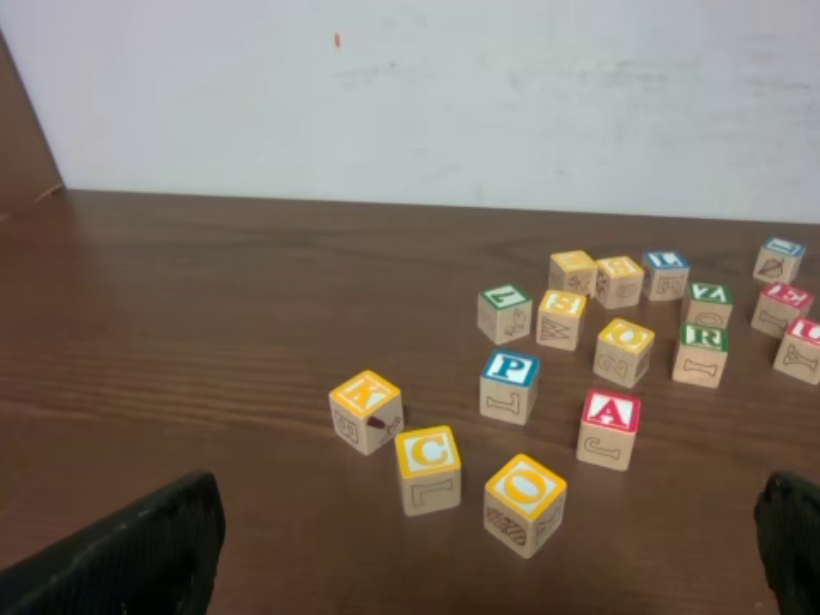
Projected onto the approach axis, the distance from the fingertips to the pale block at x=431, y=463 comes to 14 centimeters.
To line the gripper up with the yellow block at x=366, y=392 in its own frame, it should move 7 centimeters left and 11 centimeters down.
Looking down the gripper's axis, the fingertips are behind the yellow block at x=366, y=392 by 19 centimeters.
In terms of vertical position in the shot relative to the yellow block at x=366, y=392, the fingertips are further down.
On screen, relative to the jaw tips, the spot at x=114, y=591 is lower.
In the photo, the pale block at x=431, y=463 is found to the left of the gripper.
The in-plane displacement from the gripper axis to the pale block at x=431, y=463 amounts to 3 centimeters left and 12 centimeters down.
